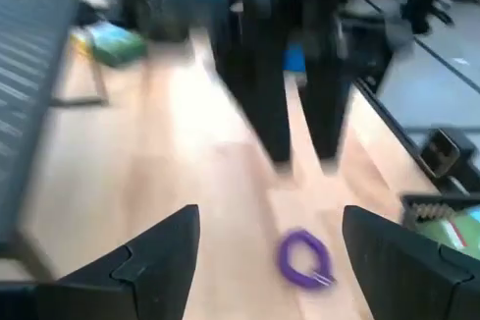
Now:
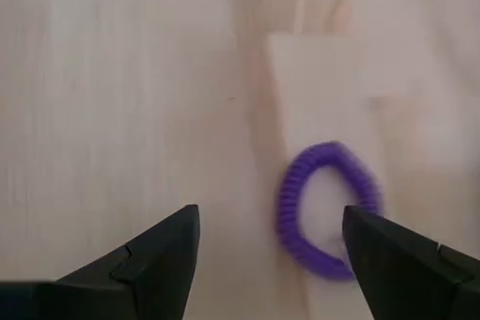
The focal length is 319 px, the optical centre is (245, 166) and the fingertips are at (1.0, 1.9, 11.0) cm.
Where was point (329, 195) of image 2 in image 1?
[303, 253]
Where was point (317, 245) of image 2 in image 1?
[301, 273]
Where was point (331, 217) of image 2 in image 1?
[305, 262]
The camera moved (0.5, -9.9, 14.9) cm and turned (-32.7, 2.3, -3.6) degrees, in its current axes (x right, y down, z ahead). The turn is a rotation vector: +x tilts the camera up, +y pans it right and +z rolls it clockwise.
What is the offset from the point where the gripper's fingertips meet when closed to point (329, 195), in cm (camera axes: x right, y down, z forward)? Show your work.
In image 1: (303, 253)
Lens distortion: small
With the camera's turn undone = (303, 253) rotated by (32.7, -2.3, 3.6) degrees = (290, 69)
Parallax in y = 69 − 195 = -126 px
Pixels from centre = 69 − 166 = -97 px
Depth = (focal length × move down − pixels from centre × move ahead) ÷ parallax = (319 × (-9.9) − (-97) × 14.9) ÷ (-126) = (-3158.1 − (-1445.3)) ÷ (-126) = -1712.8 ÷ (-126) = 13.6 cm
Right of the camera = (x − centre x) × depth ÷ focal length = (329 − 245) × 13.6 ÷ 319 = 3.6 cm
Down from the camera = (y − centre y) × depth ÷ focal length = (195 − 166) × 13.6 ÷ 319 = 1.2 cm
From the fingertips = (right, down, depth) − fingertips = (3.6, 1.2, 13.6) − (1.0, 1.9, 11.0) = (2.6, -0.7, 2.6) cm
Between the fingers? no
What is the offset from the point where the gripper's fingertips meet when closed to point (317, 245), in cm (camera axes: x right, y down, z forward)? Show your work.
In image 1: (301, 273)
Lens distortion: small
With the camera's turn undone = (301, 273) rotated by (32.7, -2.3, 3.6) degrees = (285, 88)
Parallax in y = 88 − 245 = -157 px
Pixels from centre = 88 − 166 = -78 px
Depth = (focal length × move down − pixels from centre × move ahead) ÷ parallax = (319 × (-9.9) − (-78) × 14.9) ÷ (-157) = (-3158.1 − (-1162.2)) ÷ (-157) = -1995.9 ÷ (-157) = 12.7 cm
Right of the camera = (x − centre x) × depth ÷ focal length = (317 − 245) × 12.7 ÷ 319 = 2.9 cm
Down from the camera = (y − centre y) × depth ÷ focal length = (245 − 166) × 12.7 ÷ 319 = 3.1 cm
From the fingertips = (right, down, depth) − fingertips = (2.9, 3.1, 12.7) − (1.0, 1.9, 11.0) = (1.9, 1.2, 1.7) cm
Between the fingers? maybe
